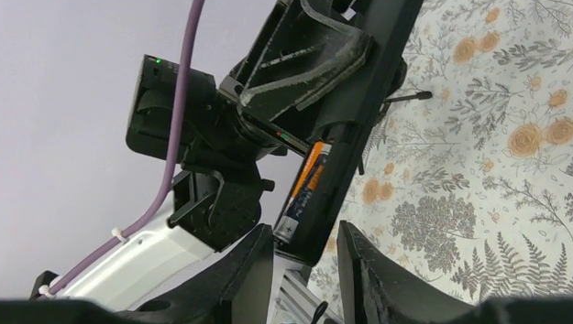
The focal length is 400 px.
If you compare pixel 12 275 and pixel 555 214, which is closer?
pixel 555 214

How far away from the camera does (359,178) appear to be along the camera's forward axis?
2.357 ft

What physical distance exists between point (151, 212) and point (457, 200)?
0.375 m

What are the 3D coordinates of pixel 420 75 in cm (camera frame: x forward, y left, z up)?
(63.6, -21.6, 13.9)

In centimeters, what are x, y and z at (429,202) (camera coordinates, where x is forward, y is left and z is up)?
(55.2, -20.4, -5.8)

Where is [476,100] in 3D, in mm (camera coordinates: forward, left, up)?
(523, -255, 83)

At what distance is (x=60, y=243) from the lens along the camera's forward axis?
70.7cm

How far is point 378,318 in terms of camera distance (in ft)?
0.210

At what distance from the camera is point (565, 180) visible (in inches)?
15.41

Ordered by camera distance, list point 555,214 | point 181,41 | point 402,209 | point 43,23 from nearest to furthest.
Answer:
point 555,214
point 402,209
point 43,23
point 181,41

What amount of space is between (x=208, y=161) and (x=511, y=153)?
356 mm

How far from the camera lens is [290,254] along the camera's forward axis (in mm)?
141

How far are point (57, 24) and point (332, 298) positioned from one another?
25.78 inches

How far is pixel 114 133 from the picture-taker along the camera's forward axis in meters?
0.721

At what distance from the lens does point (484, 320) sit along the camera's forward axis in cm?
3.2

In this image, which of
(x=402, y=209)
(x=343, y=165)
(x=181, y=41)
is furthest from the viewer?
(x=181, y=41)

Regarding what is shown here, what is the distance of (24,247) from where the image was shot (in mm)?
687

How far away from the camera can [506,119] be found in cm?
47.3

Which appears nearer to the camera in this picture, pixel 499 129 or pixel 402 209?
pixel 499 129

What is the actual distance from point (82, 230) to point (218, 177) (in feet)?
1.687

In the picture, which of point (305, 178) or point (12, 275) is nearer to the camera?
point (305, 178)

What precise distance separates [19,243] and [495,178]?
0.747 metres

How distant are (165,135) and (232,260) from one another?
21.3 centimetres
